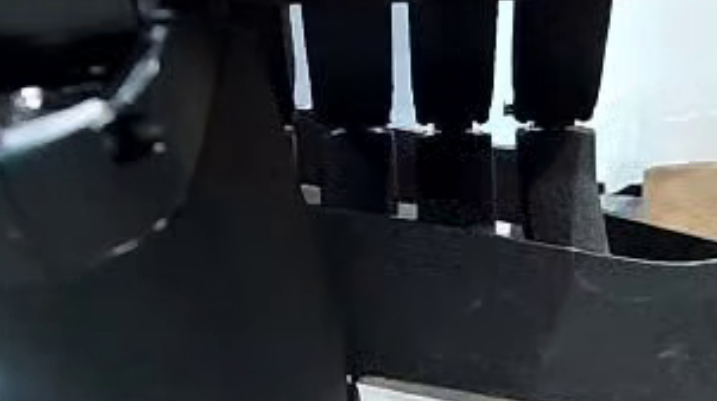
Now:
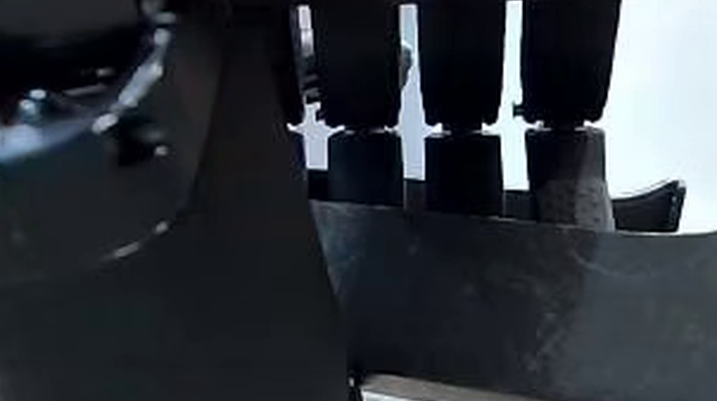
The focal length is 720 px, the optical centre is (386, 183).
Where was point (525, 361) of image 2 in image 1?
moved
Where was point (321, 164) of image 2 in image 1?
out of view
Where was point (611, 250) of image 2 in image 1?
moved
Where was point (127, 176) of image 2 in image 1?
on the gripper
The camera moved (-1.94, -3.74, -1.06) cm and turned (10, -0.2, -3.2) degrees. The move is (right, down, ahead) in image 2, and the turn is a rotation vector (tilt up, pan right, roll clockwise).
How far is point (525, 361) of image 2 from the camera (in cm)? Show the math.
In image 1: it moved, so can't triangulate
Depth ~ 9.8 cm
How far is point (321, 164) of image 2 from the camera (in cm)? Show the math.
In image 1: out of view, so can't triangulate
Depth ~ 13.0 cm
